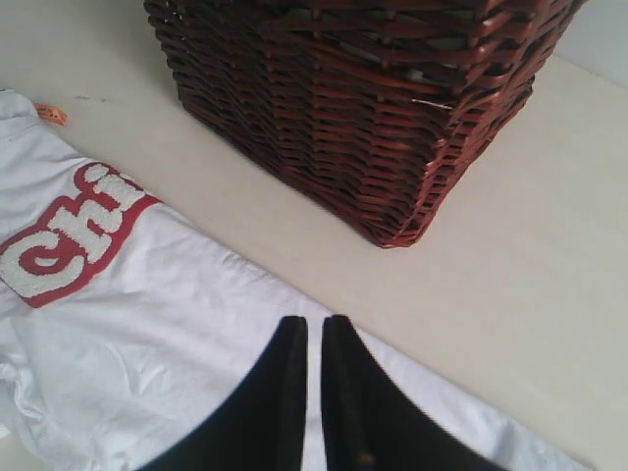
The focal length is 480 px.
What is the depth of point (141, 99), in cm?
51.0
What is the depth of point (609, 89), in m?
0.488
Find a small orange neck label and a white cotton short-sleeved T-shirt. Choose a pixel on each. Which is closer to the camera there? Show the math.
Small orange neck label: pixel (52, 115), depth ~ 48.7 cm
White cotton short-sleeved T-shirt: pixel (197, 335), depth ~ 38.1 cm
Depths: 38.1 < 48.7
Closer: white cotton short-sleeved T-shirt
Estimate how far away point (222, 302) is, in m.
0.392
